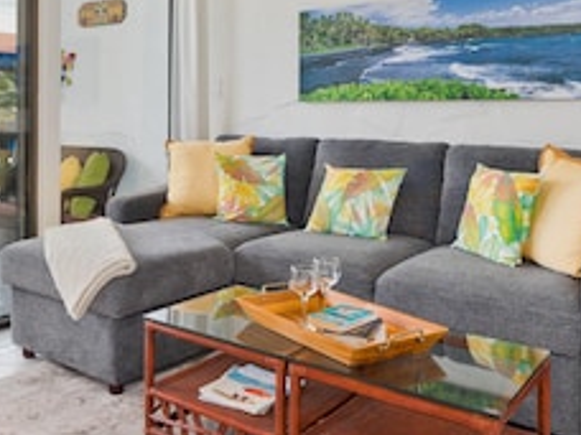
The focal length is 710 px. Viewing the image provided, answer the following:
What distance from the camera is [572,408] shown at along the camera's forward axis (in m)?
2.55

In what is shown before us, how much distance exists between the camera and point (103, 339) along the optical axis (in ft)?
8.77

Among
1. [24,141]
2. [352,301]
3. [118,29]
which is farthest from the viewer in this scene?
[118,29]

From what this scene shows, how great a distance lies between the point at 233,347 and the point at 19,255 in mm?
1248

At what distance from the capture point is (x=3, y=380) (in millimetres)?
2730

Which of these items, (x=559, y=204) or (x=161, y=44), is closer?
(x=559, y=204)

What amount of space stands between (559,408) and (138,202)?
2.07 m

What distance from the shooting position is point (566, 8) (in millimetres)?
3499

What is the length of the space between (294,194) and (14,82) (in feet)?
5.19

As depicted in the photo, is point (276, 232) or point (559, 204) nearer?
point (559, 204)

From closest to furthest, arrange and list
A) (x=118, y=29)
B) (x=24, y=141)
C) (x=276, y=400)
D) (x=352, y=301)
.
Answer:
1. (x=276, y=400)
2. (x=352, y=301)
3. (x=24, y=141)
4. (x=118, y=29)

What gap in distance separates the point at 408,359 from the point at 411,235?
155 cm

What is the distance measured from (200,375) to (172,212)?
151cm

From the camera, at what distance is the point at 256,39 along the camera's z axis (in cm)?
435

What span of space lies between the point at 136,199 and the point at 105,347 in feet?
3.89

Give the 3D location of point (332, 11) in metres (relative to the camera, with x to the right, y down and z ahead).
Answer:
(0.21, -1.18, 4.06)

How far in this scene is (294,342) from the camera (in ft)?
6.91

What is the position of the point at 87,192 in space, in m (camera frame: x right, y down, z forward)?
(-1.17, -0.14, 3.93)

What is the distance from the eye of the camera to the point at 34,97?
3409mm

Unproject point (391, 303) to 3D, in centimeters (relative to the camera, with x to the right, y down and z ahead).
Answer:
(33, 30, 279)

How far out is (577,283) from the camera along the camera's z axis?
2.65 metres

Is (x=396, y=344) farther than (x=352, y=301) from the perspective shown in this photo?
No

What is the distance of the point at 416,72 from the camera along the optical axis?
386cm
